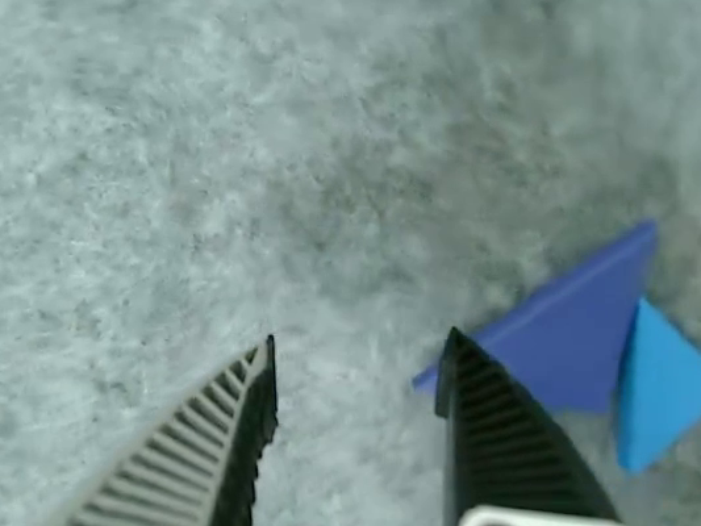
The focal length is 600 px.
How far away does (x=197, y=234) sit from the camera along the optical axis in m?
0.137

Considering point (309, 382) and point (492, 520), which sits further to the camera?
point (309, 382)

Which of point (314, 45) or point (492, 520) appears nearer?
point (492, 520)

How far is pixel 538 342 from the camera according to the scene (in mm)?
137

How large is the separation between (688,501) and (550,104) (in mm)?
107

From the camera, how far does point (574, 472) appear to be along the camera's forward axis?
87 mm

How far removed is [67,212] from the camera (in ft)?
0.442

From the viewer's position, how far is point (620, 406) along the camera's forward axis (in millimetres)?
145

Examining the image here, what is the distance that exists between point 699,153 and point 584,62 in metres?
0.034

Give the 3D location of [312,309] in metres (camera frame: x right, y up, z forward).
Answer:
(-0.009, -0.011, 0.141)

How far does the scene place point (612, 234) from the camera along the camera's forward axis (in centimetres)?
14.1

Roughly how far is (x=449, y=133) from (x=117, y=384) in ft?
0.319

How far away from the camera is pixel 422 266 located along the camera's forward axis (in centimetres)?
14.0

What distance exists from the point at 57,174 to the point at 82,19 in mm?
34

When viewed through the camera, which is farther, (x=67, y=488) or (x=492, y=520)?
(x=67, y=488)

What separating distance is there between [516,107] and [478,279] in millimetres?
40

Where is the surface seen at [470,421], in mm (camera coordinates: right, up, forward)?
(19, -26, 98)

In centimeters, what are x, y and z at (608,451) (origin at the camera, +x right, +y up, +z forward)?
(6.4, -4.7, 15.2)

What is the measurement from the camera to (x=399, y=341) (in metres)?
0.143

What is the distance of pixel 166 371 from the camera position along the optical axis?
14.1cm

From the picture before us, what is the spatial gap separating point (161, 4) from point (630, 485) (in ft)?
0.527
